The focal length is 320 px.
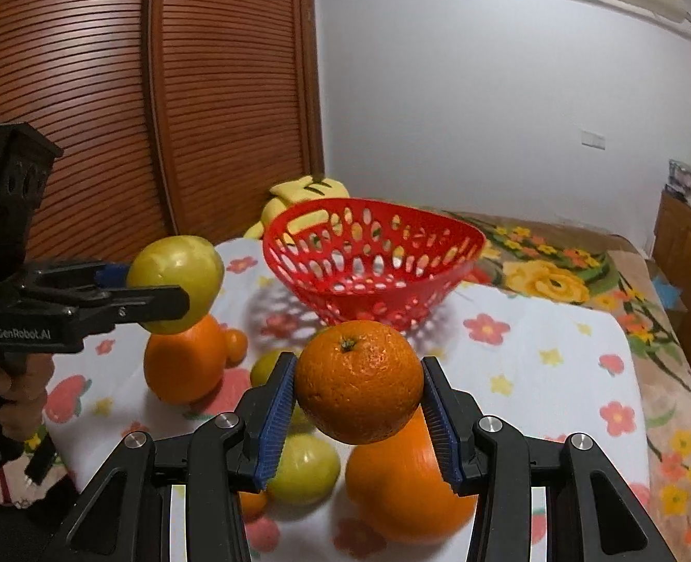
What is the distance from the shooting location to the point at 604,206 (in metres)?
1.537

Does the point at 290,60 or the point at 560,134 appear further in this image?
the point at 560,134

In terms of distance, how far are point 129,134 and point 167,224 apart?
305mm

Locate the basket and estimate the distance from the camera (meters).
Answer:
(309, 256), 0.402 meters

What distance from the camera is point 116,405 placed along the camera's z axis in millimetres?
251

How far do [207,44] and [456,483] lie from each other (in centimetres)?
113.8

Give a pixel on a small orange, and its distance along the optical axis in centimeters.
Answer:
[358, 379], 9.2 centimeters

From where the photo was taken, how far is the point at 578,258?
0.986 m

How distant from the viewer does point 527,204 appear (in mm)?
1830

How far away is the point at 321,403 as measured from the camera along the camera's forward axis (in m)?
0.094

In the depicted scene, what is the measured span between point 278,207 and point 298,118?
46.9 cm

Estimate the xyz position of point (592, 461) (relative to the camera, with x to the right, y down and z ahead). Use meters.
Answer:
(0.059, 0.044, 0.050)

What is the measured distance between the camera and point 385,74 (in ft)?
6.050

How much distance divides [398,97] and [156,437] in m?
2.236

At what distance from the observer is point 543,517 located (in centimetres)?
14.5

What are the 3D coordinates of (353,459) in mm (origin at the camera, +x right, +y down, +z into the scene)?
(4, 103, 164)

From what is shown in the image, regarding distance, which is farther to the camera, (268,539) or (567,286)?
(567,286)

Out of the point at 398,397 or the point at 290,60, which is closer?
the point at 398,397

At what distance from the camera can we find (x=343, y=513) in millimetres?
178
